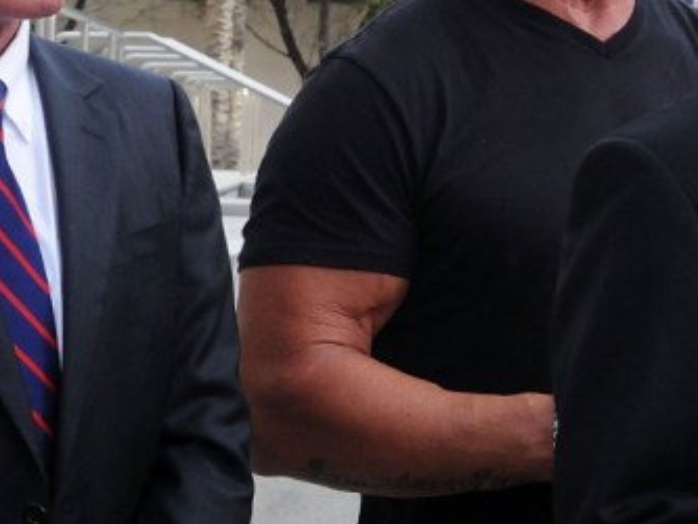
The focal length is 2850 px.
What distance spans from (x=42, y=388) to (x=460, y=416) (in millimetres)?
502

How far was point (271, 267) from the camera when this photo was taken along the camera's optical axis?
3643 millimetres

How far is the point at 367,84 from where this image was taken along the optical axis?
11.8ft

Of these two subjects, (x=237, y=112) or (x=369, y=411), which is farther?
(x=237, y=112)

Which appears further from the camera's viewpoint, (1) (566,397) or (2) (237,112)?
(2) (237,112)

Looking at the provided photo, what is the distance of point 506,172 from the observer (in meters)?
3.50

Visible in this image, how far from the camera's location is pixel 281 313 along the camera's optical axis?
3.63 meters

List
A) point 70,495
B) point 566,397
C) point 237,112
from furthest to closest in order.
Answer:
point 237,112
point 70,495
point 566,397

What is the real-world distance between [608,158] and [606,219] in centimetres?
6

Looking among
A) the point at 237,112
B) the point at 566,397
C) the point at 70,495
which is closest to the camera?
the point at 566,397

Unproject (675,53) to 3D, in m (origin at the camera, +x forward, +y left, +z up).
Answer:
(3.73, -0.43, 0.27)

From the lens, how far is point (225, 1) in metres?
40.9

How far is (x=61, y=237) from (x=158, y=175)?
7.7 inches

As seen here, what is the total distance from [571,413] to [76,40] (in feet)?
93.6

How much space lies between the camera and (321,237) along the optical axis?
3579 mm

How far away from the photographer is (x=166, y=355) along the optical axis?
339cm

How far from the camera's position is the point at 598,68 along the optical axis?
364 centimetres

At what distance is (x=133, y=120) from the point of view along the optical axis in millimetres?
3460

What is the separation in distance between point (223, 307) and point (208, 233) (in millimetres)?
94

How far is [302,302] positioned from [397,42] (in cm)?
35

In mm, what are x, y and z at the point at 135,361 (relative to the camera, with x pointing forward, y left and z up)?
(3321, 248, -115)

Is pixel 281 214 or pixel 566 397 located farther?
pixel 281 214

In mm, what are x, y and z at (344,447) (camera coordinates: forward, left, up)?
(3554, 5, -230)
